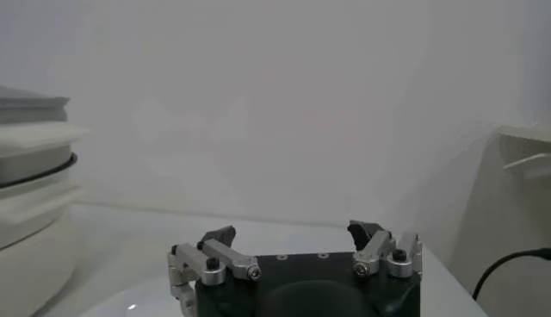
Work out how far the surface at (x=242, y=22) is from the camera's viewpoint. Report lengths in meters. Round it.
Looks like 0.51 m.
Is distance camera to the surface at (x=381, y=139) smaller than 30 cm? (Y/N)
N
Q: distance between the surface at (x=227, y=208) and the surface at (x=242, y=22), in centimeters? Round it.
About 36 cm, straight-line.
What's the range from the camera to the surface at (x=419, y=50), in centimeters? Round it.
It's roughly 50 cm from the lens.
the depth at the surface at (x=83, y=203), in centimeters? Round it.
Roughly 60 cm from the viewpoint.
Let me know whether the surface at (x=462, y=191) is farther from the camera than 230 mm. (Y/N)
Y
